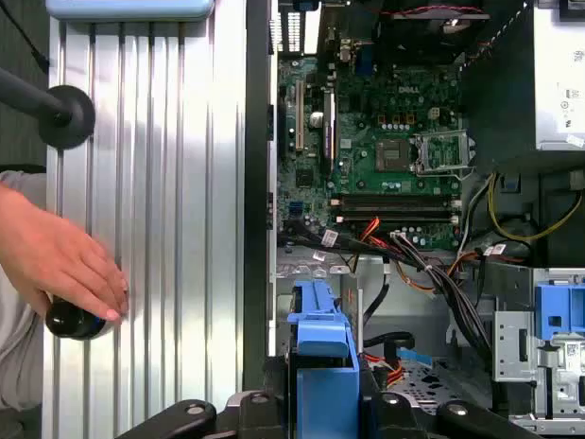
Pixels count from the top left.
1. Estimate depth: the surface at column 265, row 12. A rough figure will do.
32 centimeters
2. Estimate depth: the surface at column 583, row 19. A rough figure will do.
34 centimeters
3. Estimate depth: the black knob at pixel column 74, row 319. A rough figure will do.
43 centimeters
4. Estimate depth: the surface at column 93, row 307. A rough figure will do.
43 centimeters
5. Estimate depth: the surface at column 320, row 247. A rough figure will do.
41 centimeters
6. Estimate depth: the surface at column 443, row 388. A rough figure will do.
40 centimeters
